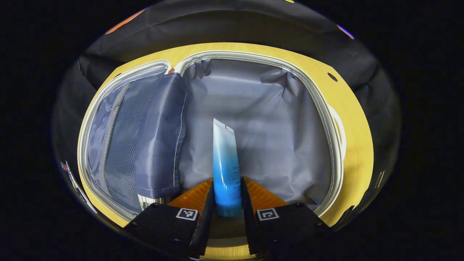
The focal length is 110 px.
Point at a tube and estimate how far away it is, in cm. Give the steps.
Position in the image: (225, 162)
Endpoints: (212, 168), (238, 167)
Size in pixels = √((238 − 212)² + (168 − 167)²) = 26 px
Actual size ≈ 2.7 cm
Distance = focal length × actual size / size in pixels = 110 × 2.7 / 26 = 11.4 cm
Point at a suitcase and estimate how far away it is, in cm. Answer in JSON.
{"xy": [253, 120], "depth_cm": 16.3}
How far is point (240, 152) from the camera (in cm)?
14.5
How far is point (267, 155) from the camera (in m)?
0.147
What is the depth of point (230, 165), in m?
0.113
